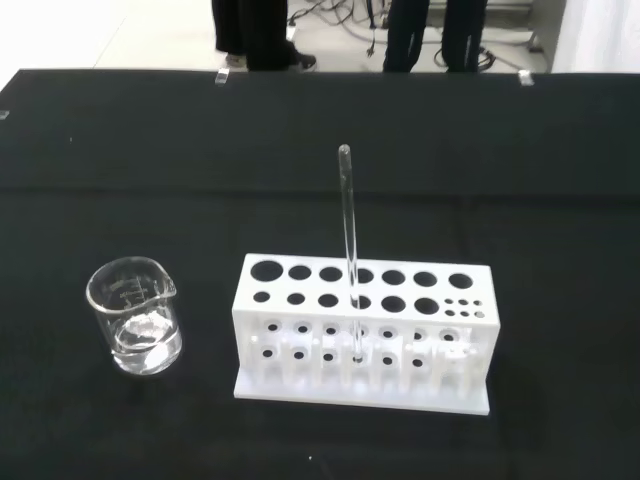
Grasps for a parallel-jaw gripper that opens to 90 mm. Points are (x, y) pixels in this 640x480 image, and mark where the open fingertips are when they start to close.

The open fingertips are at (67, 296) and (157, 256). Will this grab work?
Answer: No

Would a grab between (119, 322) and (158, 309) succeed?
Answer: No

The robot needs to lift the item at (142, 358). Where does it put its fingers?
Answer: [[83, 321], [184, 287]]

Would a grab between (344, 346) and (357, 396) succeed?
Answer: No

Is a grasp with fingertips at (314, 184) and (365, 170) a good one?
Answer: Yes

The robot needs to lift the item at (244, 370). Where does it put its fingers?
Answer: [[358, 162], [365, 206]]

